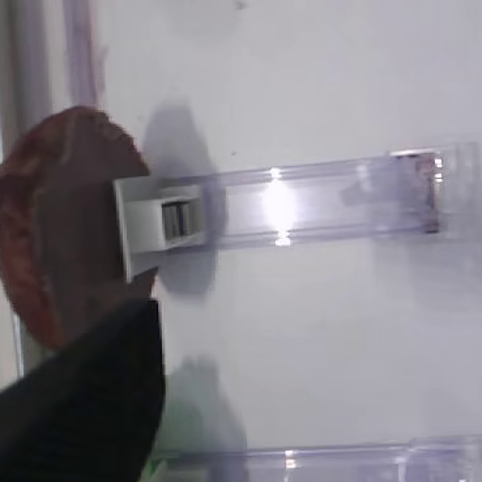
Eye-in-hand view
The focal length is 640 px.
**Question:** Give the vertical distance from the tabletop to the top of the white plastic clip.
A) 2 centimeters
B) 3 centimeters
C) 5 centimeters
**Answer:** C

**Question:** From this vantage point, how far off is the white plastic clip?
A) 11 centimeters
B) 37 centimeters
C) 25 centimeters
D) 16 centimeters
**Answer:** C

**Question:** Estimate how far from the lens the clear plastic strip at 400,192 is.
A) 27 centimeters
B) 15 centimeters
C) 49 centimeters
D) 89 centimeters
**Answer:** A

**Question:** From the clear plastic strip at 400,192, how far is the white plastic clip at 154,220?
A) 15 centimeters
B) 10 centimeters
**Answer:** B

